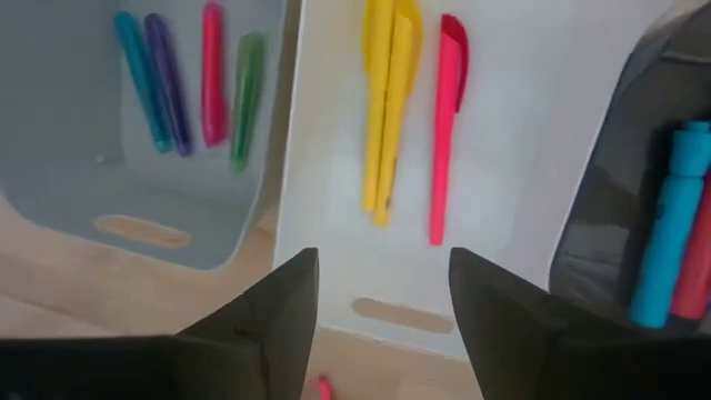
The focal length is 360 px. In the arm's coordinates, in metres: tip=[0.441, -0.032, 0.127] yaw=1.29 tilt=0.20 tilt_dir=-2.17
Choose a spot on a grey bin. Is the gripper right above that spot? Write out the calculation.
Grey bin: at (84, 171)
Spot straight below the gripper: (407, 172)
Offset right in the picture ≈ -0.216 m
Offset up in the picture ≈ -0.003 m
Picture right, in the arm's axes = (cos(yaw), sin(yaw)) = (cos(1.29), sin(1.29)) = (0.277, 0.961)
Picture up, in the arm's axes = (-sin(yaw), cos(yaw)) = (-0.961, 0.277)
Move = offset right × picture right + offset up × picture up = -0.216 × (0.277, 0.961) + (-0.003) × (-0.961, 0.277) = (-0.057, -0.208) m
Target = tip + move = (0.441, -0.032) + (-0.057, -0.208) = (0.384, -0.240) m
Distance to move = √((-0.057)² + (-0.208)²) = 0.216 m
Lined up (within 0.02 m)? 0.216 ≥ 0.02, so no
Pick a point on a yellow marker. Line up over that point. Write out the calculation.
Yellow marker: at (408, 21)
Spot straight below the gripper: (407, 172)
Offset right in the picture ≈ -0.004 m
Offset up in the picture ≈ 0.088 m
Picture right, in the arm's axes = (cos(yaw), sin(yaw)) = (cos(1.29), sin(1.29)) = (0.277, 0.961)
Picture up, in the arm's axes = (-sin(yaw), cos(yaw)) = (-0.961, 0.277)
Move = offset right × picture right + offset up × picture up = -0.004 × (0.277, 0.961) + 0.088 × (-0.961, 0.277) = (-0.086, 0.021) m
Target = tip + move = (0.441, -0.032) + (-0.086, 0.021) = (0.355, -0.011) m
Distance to move = √((-0.086)² + 0.021²) = 0.089 m
Lined up to begin with (within 0.02 m)? 0.089 ≥ 0.02, so no
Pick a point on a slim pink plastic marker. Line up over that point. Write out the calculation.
Slim pink plastic marker: at (452, 72)
Spot straight below the gripper: (407, 172)
Offset right in the picture ≈ 0.023 m
Offset up in the picture ≈ 0.061 m
Picture right, in the arm's axes = (cos(yaw), sin(yaw)) = (cos(1.29), sin(1.29)) = (0.277, 0.961)
Picture up, in the arm's axes = (-sin(yaw), cos(yaw)) = (-0.961, 0.277)
Move = offset right × picture right + offset up × picture up = 0.023 × (0.277, 0.961) + 0.061 × (-0.961, 0.277) = (-0.052, 0.039) m
Target = tip + move = (0.441, -0.032) + (-0.052, 0.039) = (0.389, 0.007) m
Distance to move = √((-0.052)² + 0.039²) = 0.065 m
Lined up to begin with (within 0.02 m)? 0.065 ≥ 0.02, so no
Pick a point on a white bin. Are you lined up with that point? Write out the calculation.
White bin: at (551, 45)
Spot straight below the gripper: (407, 172)
Offset right in the picture ≈ 0.077 m
Offset up in the picture ≈ 0.076 m
Picture right, in the arm's axes = (cos(yaw), sin(yaw)) = (cos(1.29), sin(1.29)) = (0.277, 0.961)
Picture up, in the arm's axes = (-sin(yaw), cos(yaw)) = (-0.961, 0.277)
Move = offset right × picture right + offset up × picture up = 0.077 × (0.277, 0.961) + 0.076 × (-0.961, 0.277) = (-0.052, 0.095) m
Target = tip + move = (0.441, -0.032) + (-0.052, 0.095) = (0.389, 0.063) m
Distance to move = √((-0.052)² + 0.095²) = 0.108 m
Lined up (within 0.02 m)? 0.108 ≥ 0.02, so no
